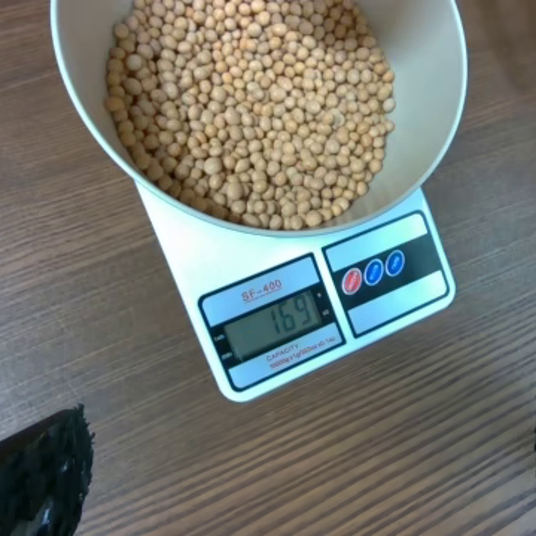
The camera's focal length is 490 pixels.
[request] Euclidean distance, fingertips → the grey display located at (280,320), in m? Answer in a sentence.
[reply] Measured at the fingertips, my distance to the grey display located at (280,320) is 0.171 meters.
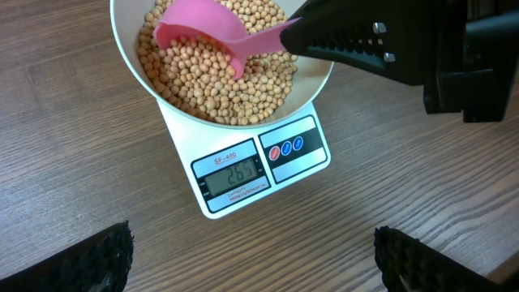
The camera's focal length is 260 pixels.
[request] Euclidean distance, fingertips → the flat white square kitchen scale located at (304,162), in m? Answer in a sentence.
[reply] Measured at the fingertips, my distance to the flat white square kitchen scale located at (304,162) is 0.198 meters.
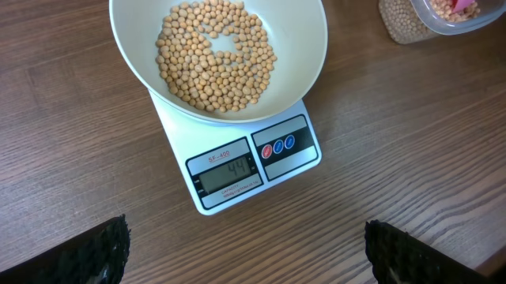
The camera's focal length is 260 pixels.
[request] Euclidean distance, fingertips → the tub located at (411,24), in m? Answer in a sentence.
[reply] Measured at the fingertips, my distance to the tub located at (411,24) is 0.352 meters.
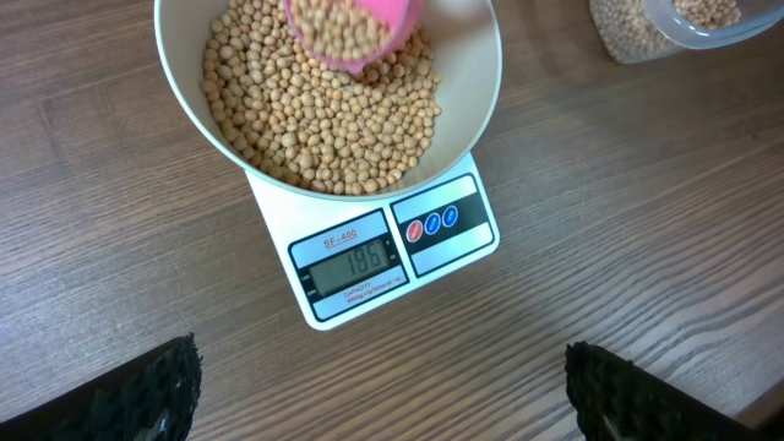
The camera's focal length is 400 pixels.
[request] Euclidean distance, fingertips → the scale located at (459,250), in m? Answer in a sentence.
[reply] Measured at the fingertips, my distance to the scale located at (459,250) is 0.198 meters.
